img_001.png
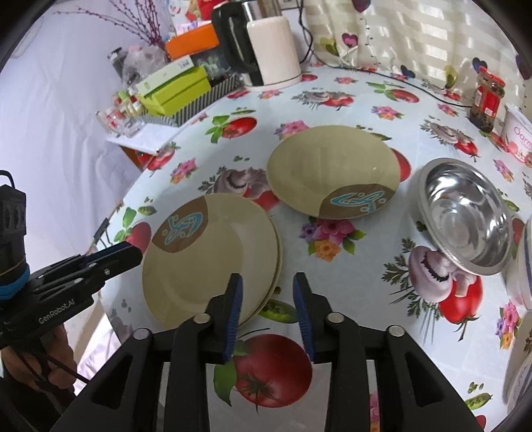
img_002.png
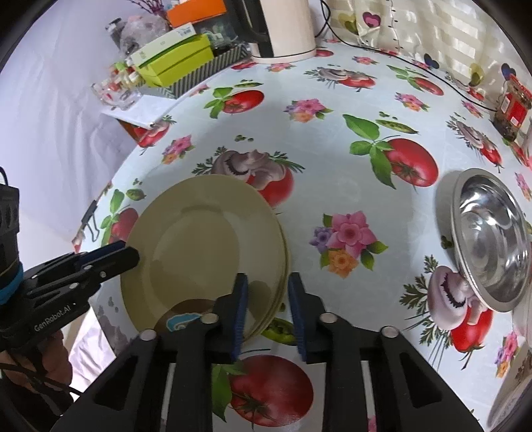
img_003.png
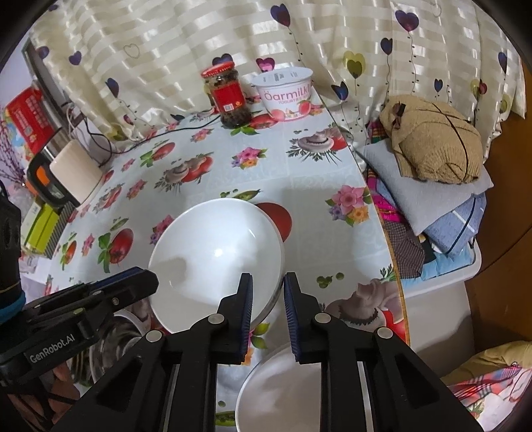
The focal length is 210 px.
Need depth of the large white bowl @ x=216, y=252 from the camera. 174 millimetres from the camera.
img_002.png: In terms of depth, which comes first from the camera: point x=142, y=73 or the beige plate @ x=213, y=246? That's the beige plate @ x=213, y=246.
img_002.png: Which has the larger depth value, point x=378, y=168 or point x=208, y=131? Point x=208, y=131 is further.
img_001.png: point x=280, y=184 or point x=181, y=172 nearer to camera That's point x=280, y=184.
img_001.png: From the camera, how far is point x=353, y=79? Depth: 354 millimetres.
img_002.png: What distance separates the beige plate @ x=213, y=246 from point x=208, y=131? roughly 186 millimetres
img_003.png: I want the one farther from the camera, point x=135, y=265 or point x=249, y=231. Point x=135, y=265 sits farther back.
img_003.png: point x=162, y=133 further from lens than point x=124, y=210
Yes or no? yes
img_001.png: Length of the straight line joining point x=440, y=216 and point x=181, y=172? That's roughly 360 millimetres.
